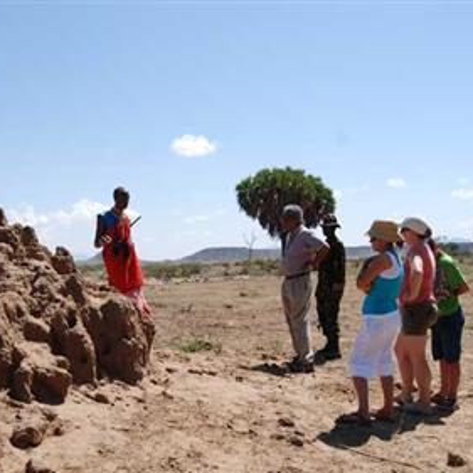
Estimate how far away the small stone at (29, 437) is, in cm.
455.1
